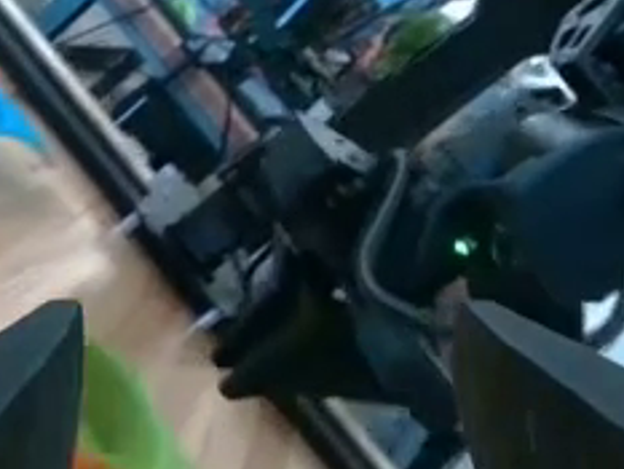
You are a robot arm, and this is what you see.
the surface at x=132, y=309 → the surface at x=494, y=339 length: 57.2 cm
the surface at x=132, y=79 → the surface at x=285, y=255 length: 166.9 cm
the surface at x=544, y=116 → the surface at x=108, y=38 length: 183.4 cm
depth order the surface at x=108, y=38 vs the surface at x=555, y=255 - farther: The surface at x=108, y=38
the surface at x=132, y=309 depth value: 64.7 cm
